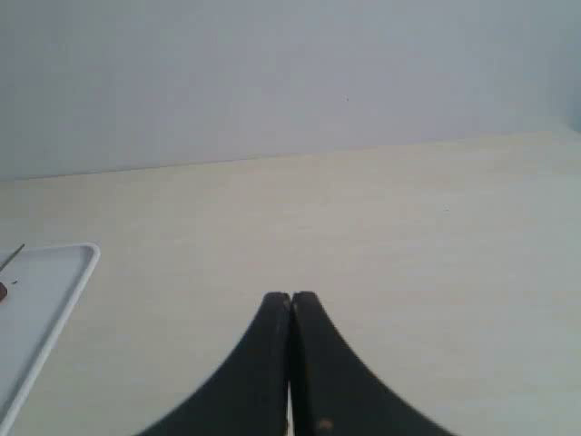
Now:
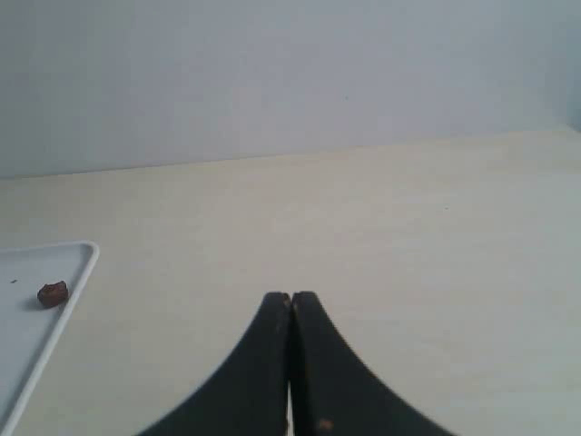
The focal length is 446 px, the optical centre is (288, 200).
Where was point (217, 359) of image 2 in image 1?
[216, 360]
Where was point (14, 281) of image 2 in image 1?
[14, 282]
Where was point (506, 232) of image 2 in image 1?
[506, 234]
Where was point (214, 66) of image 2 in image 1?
[215, 68]
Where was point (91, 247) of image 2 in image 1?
[92, 249]
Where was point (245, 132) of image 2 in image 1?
[246, 133]
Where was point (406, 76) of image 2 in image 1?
[406, 78]
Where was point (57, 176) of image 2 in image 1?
[58, 178]
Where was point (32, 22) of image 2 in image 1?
[33, 24]
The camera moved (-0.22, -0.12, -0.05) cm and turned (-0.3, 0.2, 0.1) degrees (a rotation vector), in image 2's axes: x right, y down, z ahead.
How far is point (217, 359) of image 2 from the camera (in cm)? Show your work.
Same point in image 1: (216, 360)
Lens distortion: small
Without the rotation = (216, 360) rotated by (0.3, -0.2, -0.1) degrees = (215, 358)
Disparity in x = 215 - 217 = -2 px, too small to triangulate
Depth by eye ≈ 35.4 cm
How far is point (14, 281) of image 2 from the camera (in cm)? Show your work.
Same point in image 1: (14, 282)
Lens distortion: small
Without the rotation = (14, 282) rotated by (0.3, -0.2, -0.1) degrees = (12, 280)
Disparity in x = 12 - 14 = -2 px, too small to triangulate
Depth by eye ≈ 46.8 cm
